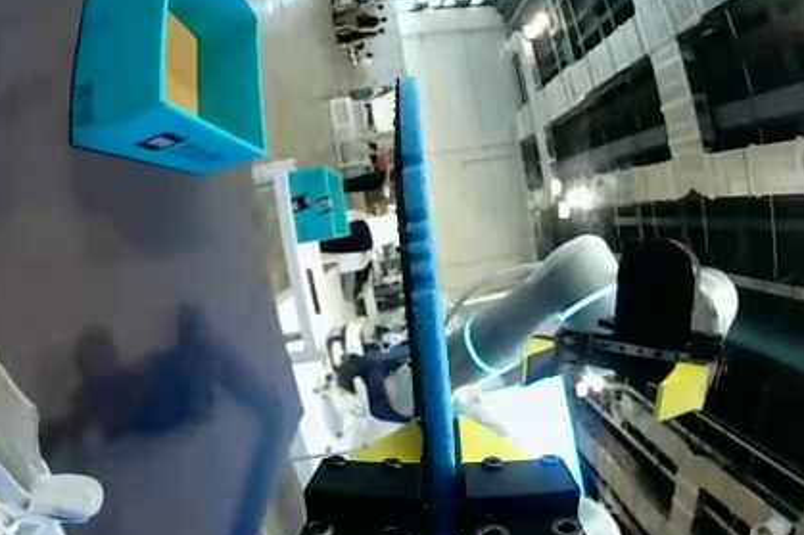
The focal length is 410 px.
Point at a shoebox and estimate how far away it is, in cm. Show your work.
Pixel: (317, 186)
Opposite edges: (314, 167), (324, 239)
Apparent span = sqrt((324 - 314)^2 + (239 - 167)^2) = 73 px
Actual span ≈ 28.6 cm
Distance = focal length * actual span / apparent span = 410 * 28.6 / 73 = 160.6 cm
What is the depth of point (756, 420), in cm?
448.8
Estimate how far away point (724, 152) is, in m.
4.766
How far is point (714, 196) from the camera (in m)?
5.048
